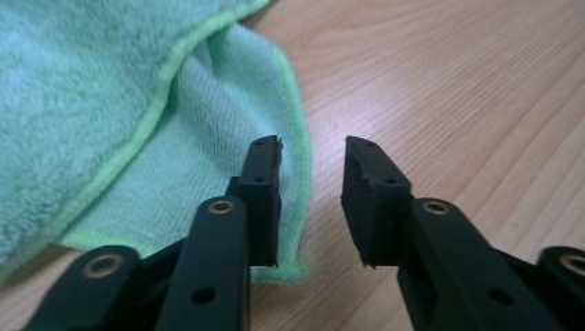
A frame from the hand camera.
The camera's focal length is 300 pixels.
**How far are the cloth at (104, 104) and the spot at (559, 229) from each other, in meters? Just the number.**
0.199

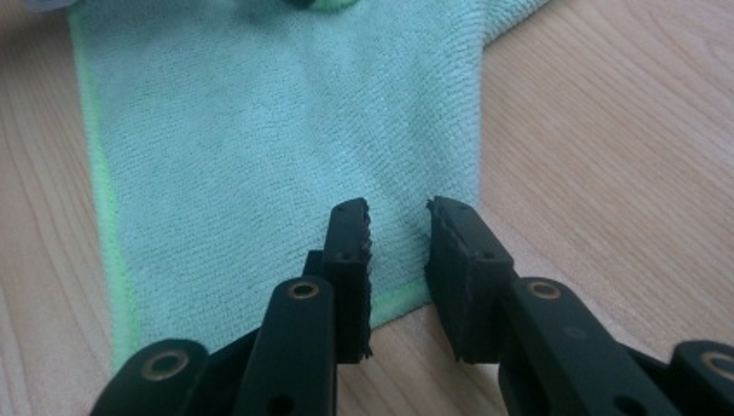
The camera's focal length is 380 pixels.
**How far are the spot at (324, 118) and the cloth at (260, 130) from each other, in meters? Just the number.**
0.022

